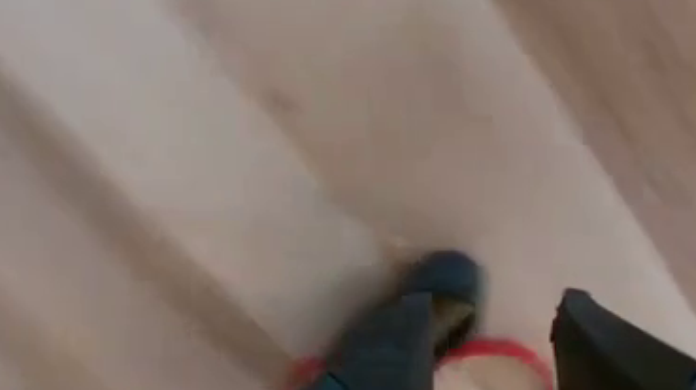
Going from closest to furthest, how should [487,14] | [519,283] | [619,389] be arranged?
1. [619,389]
2. [487,14]
3. [519,283]

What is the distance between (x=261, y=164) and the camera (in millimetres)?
131

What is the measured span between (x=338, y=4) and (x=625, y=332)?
75 millimetres

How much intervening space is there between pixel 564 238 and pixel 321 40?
6.5 cm

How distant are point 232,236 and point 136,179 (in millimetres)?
23

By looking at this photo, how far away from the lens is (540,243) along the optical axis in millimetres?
128

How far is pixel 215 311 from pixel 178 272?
0.042 ft

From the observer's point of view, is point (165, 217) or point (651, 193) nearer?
point (651, 193)

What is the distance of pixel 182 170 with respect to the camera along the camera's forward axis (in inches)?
5.29

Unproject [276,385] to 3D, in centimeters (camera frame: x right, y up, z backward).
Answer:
(-1.8, -4.8, -15.7)

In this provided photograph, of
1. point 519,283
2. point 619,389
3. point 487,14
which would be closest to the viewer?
point 619,389

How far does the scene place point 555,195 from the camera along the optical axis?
12.3 cm

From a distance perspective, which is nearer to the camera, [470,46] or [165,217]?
[470,46]

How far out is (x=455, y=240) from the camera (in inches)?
5.16

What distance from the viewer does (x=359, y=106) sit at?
0.122m

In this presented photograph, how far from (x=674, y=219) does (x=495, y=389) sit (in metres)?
0.060

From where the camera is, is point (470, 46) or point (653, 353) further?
point (470, 46)

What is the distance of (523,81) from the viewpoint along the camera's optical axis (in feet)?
0.374

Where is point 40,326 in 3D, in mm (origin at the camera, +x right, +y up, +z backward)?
(-73, -32, -160)

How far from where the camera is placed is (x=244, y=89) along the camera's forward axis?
4.89 inches

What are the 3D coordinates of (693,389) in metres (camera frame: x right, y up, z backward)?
(0.039, -0.022, -0.063)

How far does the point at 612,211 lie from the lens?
0.122 meters

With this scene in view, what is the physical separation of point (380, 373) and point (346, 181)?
62 millimetres
